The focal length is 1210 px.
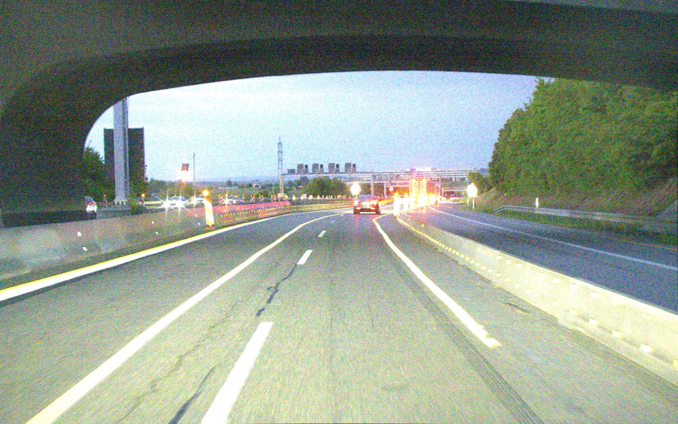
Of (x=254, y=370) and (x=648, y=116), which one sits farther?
(x=648, y=116)

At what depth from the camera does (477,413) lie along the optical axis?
831 centimetres

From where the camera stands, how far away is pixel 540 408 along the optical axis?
27.8 ft

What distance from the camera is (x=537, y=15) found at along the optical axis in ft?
124

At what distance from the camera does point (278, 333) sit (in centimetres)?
1279

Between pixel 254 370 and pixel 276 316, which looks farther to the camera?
pixel 276 316

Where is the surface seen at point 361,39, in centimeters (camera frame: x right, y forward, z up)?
(75, 3640, 502)

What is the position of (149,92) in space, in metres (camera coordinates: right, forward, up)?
(-6.40, 41.34, 3.92)

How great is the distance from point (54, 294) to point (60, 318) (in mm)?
3105

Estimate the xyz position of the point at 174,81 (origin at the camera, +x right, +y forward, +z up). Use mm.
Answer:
(-5394, 40306, 4176)

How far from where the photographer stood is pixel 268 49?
136ft

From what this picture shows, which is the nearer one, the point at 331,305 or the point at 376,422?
the point at 376,422

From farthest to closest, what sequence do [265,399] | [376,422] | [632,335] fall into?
1. [632,335]
2. [265,399]
3. [376,422]

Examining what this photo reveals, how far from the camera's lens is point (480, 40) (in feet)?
125

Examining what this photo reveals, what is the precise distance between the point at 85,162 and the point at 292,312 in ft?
84.2

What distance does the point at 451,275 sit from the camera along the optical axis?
21793 mm

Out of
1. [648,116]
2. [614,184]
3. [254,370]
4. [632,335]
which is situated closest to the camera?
[254,370]

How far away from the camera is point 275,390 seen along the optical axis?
359 inches

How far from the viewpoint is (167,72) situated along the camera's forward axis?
40.0 m

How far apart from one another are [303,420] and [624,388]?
2.75m

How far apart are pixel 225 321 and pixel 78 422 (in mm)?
6029

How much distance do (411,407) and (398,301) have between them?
26.0ft

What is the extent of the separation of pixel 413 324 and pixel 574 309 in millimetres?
1864
